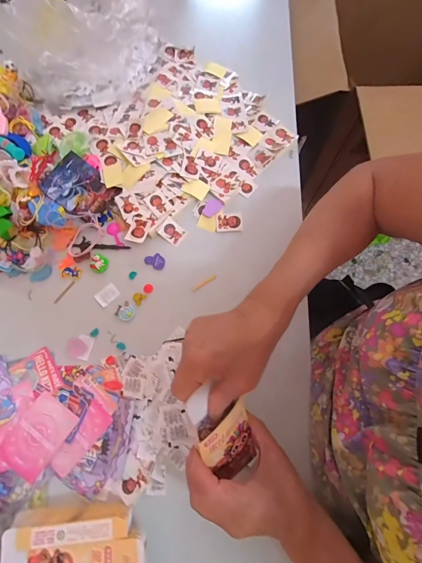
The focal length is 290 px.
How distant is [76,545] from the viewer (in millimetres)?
287

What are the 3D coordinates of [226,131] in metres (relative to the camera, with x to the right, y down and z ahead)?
(0.026, -0.252, 0.484)

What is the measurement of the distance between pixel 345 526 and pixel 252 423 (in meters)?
0.138

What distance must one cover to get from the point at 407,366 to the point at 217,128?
43.3cm

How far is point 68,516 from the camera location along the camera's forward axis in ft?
1.004

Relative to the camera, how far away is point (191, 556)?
361 mm

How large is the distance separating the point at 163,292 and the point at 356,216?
0.859 feet

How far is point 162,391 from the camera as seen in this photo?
364mm

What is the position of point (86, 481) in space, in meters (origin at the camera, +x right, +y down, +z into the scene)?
(-0.148, 0.239, 0.337)

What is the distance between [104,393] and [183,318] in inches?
5.49

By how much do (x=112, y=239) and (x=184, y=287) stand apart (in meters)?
0.137

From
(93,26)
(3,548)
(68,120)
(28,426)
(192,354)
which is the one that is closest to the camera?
(192,354)

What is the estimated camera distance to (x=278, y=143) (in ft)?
1.586

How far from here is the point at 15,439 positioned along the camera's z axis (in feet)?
1.129

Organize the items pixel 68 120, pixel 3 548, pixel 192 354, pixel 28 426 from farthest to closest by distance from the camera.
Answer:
pixel 68 120, pixel 28 426, pixel 3 548, pixel 192 354

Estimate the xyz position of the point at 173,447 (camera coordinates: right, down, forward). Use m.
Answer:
(-0.047, 0.204, 0.349)

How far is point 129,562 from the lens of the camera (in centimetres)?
28.1

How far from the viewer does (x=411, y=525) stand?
0.213m

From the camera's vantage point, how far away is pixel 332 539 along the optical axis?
0.889ft

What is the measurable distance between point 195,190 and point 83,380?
1.036 ft

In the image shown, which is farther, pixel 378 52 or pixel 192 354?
pixel 378 52

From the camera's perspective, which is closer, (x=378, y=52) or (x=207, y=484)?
(x=207, y=484)
